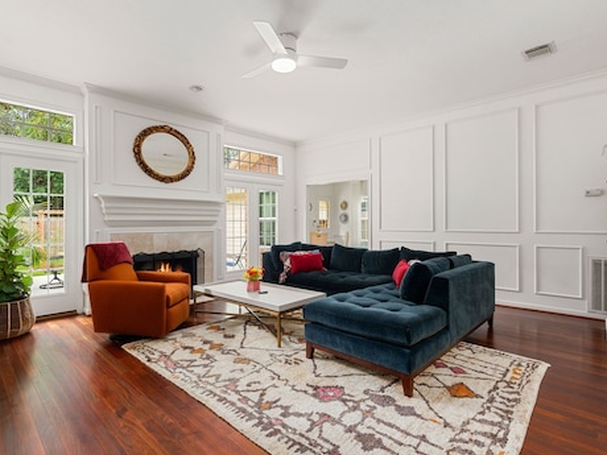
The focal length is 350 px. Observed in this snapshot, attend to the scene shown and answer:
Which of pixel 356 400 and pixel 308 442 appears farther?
pixel 356 400

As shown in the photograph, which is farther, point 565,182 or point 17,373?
point 565,182

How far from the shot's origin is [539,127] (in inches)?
181

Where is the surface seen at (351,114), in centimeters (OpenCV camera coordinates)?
(70, -173, 547)

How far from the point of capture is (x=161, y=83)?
161 inches

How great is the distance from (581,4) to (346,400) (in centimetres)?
337

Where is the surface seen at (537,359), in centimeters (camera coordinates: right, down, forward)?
(187, 106, 305)

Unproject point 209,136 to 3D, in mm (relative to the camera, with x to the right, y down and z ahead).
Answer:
(-1506, -1431, 5440)

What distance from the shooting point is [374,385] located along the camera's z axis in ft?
8.12

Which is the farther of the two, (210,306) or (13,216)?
(210,306)

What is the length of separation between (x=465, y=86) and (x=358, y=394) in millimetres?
3843

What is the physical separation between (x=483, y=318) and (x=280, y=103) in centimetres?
356

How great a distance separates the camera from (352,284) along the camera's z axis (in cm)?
425

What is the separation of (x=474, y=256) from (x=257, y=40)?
398 centimetres

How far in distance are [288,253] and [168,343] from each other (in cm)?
215

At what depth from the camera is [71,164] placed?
4.08 m

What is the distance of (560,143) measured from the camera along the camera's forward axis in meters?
4.48

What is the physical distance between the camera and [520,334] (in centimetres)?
370

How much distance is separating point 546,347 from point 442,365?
1.17 metres

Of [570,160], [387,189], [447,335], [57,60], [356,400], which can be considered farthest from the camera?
[387,189]

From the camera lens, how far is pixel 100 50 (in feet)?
10.6

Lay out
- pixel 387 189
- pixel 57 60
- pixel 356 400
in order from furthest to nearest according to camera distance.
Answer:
pixel 387 189 → pixel 57 60 → pixel 356 400

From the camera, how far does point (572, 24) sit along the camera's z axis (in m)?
3.15
